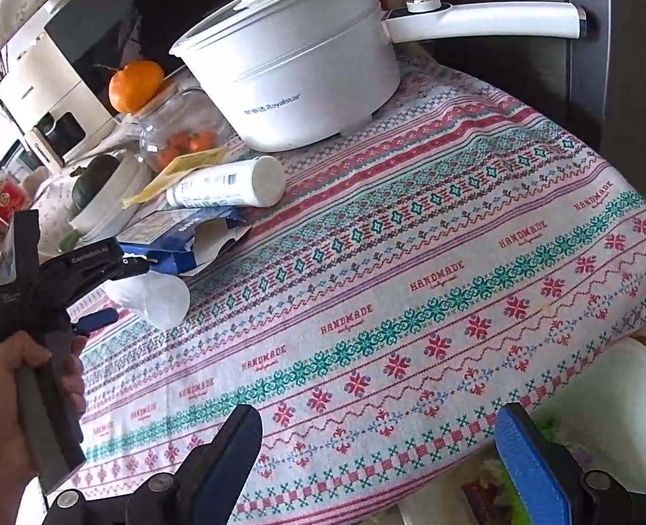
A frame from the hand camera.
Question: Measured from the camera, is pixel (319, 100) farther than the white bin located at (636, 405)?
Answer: yes

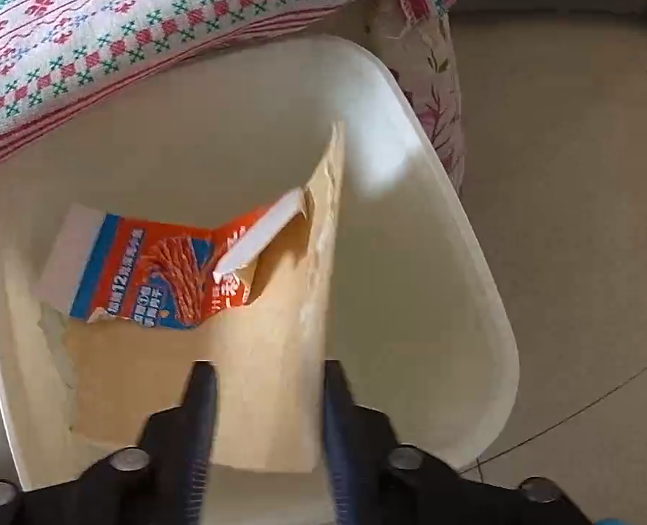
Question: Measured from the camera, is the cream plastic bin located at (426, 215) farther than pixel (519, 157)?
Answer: no

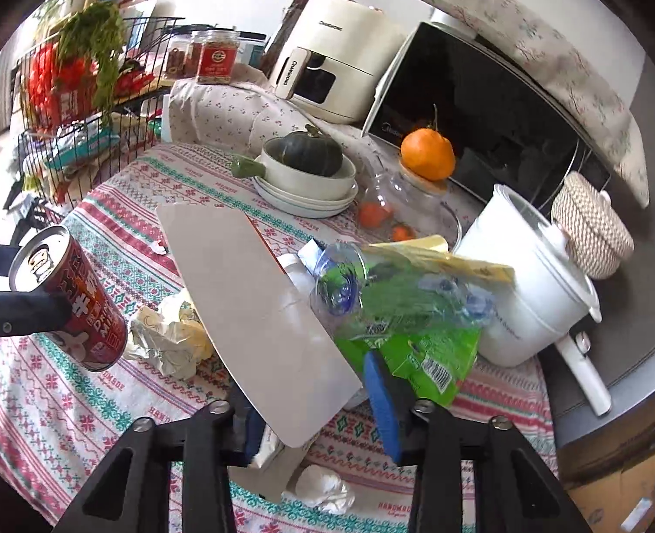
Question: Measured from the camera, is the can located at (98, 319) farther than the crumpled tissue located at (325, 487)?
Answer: no

